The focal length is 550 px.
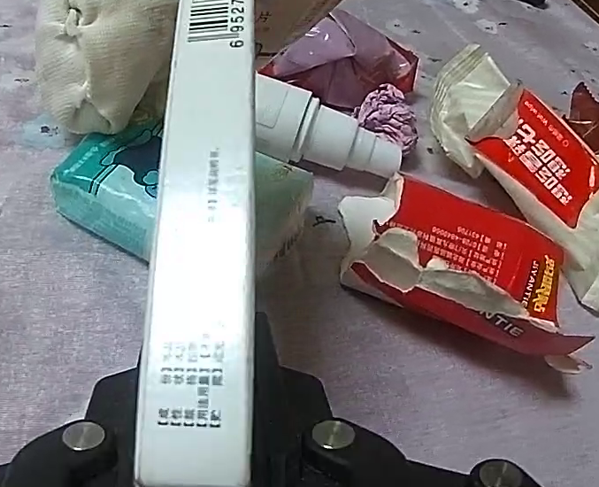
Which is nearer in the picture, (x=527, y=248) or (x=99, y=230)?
(x=99, y=230)

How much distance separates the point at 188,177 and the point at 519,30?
0.423 metres

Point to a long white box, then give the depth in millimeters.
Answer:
[203, 220], 77 millimeters

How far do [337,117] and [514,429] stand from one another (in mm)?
132

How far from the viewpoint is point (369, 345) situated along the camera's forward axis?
0.169m

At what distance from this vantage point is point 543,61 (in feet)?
1.242

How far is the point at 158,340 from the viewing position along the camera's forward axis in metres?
0.071

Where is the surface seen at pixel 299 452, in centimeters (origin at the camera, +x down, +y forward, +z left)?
(3.3, 8.2, -0.1)

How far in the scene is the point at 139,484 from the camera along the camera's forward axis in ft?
0.214

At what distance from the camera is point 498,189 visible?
0.803ft

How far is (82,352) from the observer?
0.456 feet

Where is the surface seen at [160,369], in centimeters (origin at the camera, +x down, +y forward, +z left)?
(1.7, 7.0, 1.8)

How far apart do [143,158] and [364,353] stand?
9.3cm

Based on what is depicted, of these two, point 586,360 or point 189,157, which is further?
point 586,360

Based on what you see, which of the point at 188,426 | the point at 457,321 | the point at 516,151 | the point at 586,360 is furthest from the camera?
the point at 516,151

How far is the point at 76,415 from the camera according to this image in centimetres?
12.6

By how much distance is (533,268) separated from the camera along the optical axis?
0.630ft

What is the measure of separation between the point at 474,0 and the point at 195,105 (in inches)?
16.40
